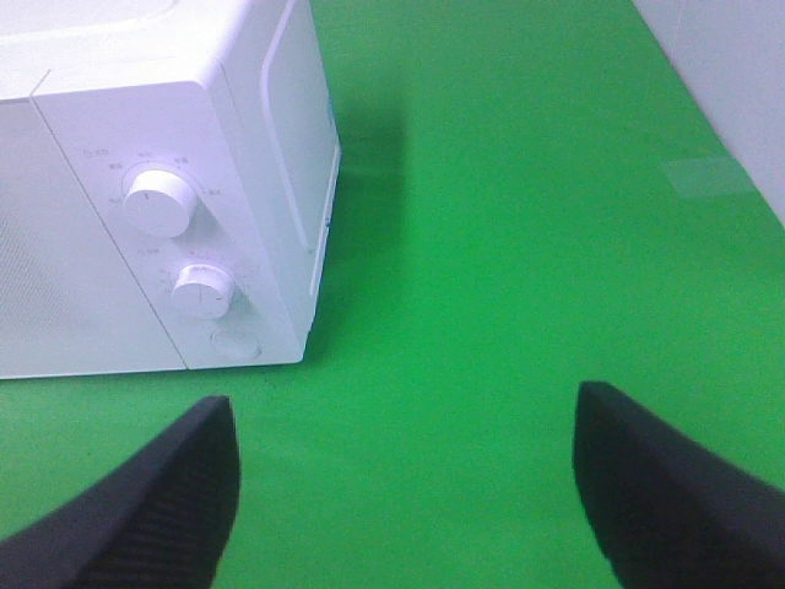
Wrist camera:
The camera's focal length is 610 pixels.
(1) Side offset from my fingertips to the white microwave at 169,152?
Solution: Left 117 mm
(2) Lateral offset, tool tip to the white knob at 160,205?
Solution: Left 125 mm
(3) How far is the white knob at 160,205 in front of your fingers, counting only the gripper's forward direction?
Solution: Approximately 234 mm
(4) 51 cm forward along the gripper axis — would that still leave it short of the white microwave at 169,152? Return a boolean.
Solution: False
